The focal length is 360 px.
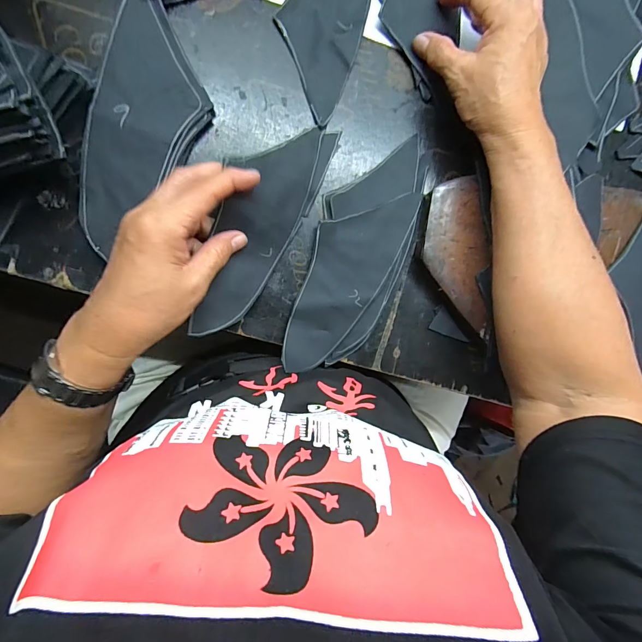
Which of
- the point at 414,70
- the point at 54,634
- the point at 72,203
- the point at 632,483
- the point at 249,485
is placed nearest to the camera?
the point at 54,634

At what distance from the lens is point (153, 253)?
227mm

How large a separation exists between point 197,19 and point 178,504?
0.348 metres

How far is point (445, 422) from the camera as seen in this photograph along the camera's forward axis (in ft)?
1.539

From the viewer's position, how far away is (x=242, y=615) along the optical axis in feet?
0.462

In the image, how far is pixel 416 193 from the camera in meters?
0.322

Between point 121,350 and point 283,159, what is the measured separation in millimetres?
188

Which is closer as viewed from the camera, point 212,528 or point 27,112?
point 212,528

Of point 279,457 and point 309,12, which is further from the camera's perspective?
point 309,12

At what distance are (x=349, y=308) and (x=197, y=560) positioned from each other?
214mm

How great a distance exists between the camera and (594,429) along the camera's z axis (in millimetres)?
238

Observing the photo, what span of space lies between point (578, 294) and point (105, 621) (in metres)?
0.317

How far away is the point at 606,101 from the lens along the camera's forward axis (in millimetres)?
323

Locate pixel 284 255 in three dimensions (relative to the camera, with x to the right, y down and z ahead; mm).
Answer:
(-31, -56, 314)

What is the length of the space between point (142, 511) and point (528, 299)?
0.277m

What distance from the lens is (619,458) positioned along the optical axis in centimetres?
22.0

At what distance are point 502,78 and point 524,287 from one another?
0.150m

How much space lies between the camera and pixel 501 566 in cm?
16.8

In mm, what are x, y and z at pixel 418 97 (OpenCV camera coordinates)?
(86, -197, 322)

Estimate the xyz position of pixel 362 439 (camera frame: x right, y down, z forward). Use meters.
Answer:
(0.025, 0.072, 0.220)

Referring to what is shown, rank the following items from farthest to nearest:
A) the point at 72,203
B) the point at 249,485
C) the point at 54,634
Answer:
1. the point at 72,203
2. the point at 249,485
3. the point at 54,634

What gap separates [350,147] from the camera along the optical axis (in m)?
0.317

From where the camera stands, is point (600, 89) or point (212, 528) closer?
point (212, 528)
